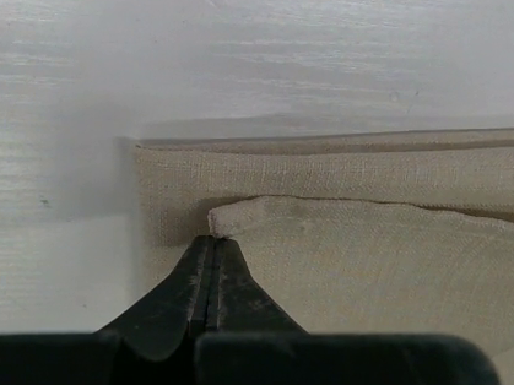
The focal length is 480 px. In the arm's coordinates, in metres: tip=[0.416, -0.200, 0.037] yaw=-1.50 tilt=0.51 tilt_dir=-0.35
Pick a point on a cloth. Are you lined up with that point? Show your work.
Cloth: pixel (479, 236)
Spot straight below the gripper: (209, 228)
Offset right in the picture ≈ 0.102 m
Offset up in the picture ≈ -0.014 m
Picture right, in the arm's axes = (cos(yaw), sin(yaw)) = (cos(-1.50), sin(-1.50)) = (0.071, -0.997)
Picture up, in the arm's axes = (-sin(yaw), cos(yaw)) = (0.997, 0.071)
Move = offset right × picture right + offset up × picture up = 0.102 × (0.071, -0.997) + (-0.014) × (0.997, 0.071) = (-0.007, -0.103) m
Goal = tip + move = (0.416, -0.200) + (-0.007, -0.103) = (0.409, -0.303) m
Distance to move = √((-0.007)² + (-0.103)²) = 0.103 m
Lined up (within 0.02 m)? 0.103 ≥ 0.02, so no
